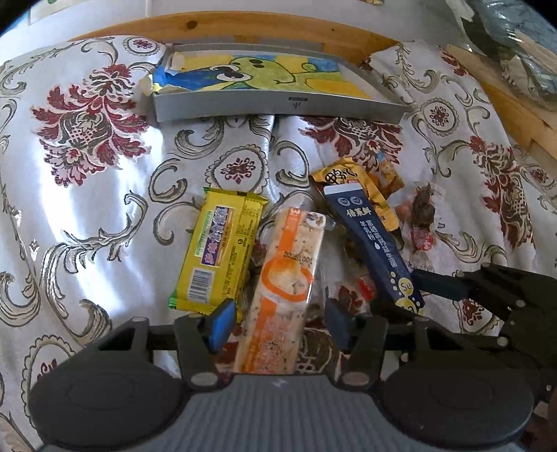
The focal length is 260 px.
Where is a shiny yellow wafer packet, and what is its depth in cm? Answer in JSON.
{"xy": [213, 273], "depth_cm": 19.4}
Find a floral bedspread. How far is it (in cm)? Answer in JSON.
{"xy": [103, 190], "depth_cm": 19.7}
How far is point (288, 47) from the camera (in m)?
0.42
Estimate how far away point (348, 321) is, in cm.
10.2
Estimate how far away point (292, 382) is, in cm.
5.8
